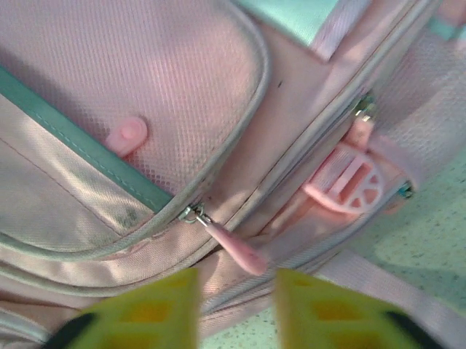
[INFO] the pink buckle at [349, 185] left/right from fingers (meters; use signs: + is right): 0.060
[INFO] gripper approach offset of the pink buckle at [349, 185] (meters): 0.067
